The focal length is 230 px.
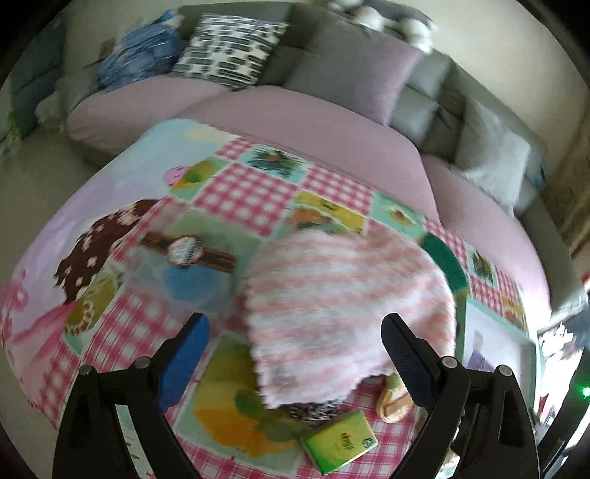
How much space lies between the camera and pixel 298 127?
0.507m

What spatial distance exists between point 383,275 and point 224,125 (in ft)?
1.588

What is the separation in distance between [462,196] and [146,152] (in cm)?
84.3

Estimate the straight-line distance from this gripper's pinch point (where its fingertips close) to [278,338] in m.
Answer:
0.020

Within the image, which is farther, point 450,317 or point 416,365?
point 450,317

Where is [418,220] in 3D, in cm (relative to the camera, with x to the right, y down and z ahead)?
(24.2, -6.5, 38.9)

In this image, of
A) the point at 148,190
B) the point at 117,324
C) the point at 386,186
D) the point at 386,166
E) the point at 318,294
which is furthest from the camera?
the point at 386,166

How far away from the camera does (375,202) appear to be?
385 mm

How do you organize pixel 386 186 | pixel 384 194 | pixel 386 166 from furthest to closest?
1. pixel 386 166
2. pixel 386 186
3. pixel 384 194

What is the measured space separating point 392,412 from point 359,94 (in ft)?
2.832

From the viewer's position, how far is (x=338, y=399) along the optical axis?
160 mm

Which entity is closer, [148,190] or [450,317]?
[450,317]

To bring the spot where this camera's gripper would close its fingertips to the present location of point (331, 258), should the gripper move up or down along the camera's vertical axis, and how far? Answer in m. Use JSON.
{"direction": "up", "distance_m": 0.031}

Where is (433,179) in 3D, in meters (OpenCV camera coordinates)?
(0.473, -0.253, 0.635)

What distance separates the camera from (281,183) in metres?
0.350

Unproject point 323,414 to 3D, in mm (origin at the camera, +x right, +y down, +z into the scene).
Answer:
(26, 141, 162)

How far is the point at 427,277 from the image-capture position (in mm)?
169

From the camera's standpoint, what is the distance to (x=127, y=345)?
16.9 cm

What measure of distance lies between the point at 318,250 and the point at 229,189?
20.3cm

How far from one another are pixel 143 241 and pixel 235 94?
66.5cm

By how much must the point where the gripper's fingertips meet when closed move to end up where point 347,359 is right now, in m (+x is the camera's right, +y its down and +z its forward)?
(0.038, 0.039, 0.013)

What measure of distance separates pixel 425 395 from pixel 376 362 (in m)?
0.107

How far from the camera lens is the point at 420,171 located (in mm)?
575

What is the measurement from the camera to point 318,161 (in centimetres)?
43.4

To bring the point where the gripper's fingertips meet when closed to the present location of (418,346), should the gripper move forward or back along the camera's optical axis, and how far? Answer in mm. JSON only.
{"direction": "back", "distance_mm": 52}

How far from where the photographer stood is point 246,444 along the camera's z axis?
0.485ft

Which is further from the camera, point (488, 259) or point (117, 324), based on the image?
point (488, 259)
